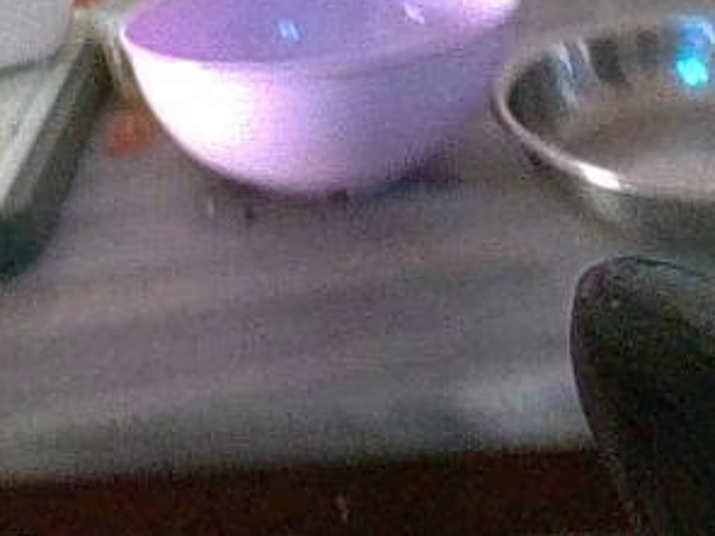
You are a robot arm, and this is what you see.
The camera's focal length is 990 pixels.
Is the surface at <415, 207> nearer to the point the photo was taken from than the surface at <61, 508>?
no
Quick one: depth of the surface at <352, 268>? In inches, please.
12.6
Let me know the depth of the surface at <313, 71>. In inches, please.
11.7
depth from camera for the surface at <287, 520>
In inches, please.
10.9
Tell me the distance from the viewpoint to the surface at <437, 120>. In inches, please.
13.0
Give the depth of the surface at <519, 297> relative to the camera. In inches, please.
11.8
